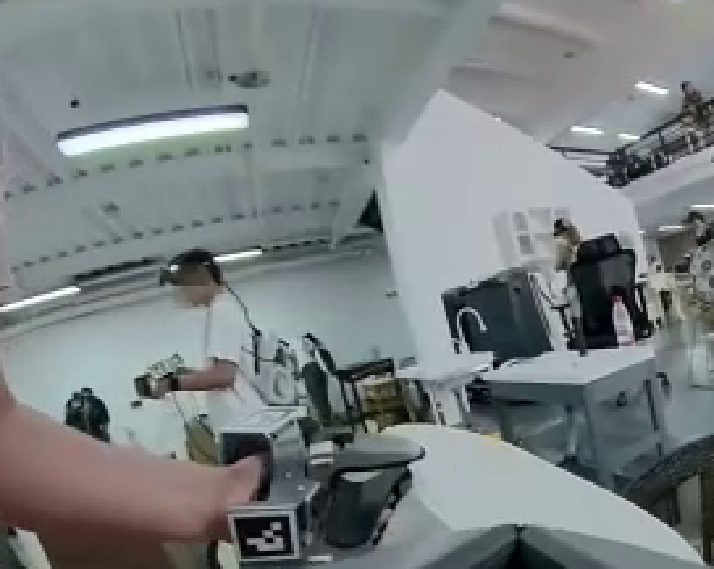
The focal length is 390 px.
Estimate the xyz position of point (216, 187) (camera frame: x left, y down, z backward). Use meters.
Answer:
(1.430, -0.963, -4.258)

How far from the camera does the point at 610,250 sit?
7.956 feet

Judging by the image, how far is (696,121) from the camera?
496.6cm

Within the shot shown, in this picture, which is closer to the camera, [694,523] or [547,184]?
[694,523]

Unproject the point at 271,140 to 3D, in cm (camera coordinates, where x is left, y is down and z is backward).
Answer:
(77.7, -123.6, -363.9)

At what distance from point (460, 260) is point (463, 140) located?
1432mm

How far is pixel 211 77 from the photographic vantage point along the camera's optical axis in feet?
8.58

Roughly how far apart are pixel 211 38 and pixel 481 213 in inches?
114.60

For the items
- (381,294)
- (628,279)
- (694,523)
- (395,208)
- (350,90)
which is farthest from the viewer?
(381,294)

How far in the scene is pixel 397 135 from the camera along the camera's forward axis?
3.43m

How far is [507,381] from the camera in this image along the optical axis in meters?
1.53

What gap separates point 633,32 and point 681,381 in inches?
254.83

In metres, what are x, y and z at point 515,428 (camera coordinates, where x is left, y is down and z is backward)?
(-0.773, 0.745, -1.837)

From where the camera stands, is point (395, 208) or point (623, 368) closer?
point (623, 368)

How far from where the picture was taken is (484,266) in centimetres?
392.5

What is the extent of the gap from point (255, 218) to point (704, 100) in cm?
729.4

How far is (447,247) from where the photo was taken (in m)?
3.80

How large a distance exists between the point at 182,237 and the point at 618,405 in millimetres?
4996

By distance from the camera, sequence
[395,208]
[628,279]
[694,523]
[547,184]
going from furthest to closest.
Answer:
[547,184] → [395,208] → [628,279] → [694,523]

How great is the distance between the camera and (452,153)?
4.13 m

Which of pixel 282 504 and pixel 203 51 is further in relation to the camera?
pixel 203 51

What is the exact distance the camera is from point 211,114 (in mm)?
2554

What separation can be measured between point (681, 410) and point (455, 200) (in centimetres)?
299.0
